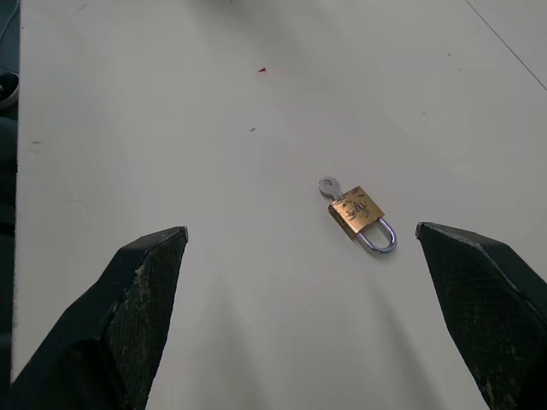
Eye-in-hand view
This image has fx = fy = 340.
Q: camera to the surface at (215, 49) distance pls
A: Somewhere near 24.9 centimetres.
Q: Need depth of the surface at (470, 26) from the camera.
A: Estimated at 29.3 centimetres.
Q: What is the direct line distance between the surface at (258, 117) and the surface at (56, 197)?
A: Just about 13.0 centimetres.
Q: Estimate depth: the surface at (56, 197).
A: The depth is 18.7 centimetres.
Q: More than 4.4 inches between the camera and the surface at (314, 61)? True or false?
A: True.
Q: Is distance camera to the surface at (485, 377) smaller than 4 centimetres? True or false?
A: False.
